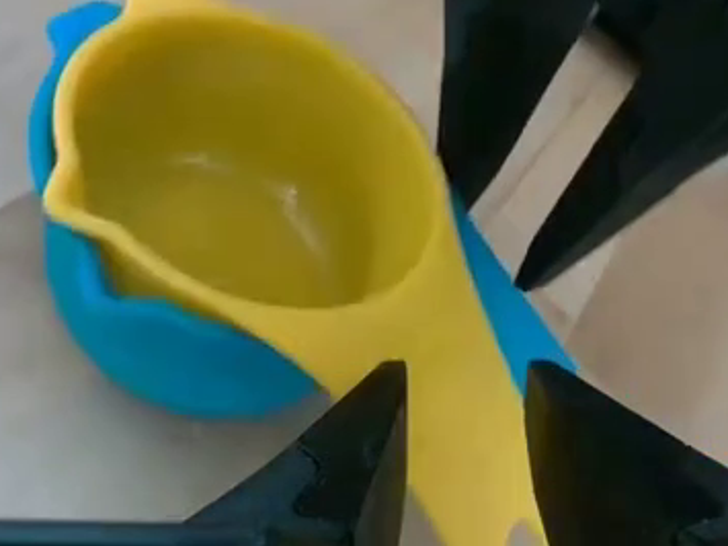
Q1. Distance between the surface at (425, 109) and the surface at (35, 235) please
A rough figure will do. Tell me briefly.
A1. About 0.15 m apart.

Q2. What's the range from the camera to the surface at (288, 290)? A rough figure will do. Tell me briefly.
A2. Around 0.17 m.

Q3. What's the depth of the surface at (333, 267) in this frame? A rough figure will do. Tell me briefly.
A3. Roughly 0.18 m from the viewpoint.

Q4. Is the surface at (458, 364) less than 0.071 m out from the lens? Reply YES or NO.
A4. NO

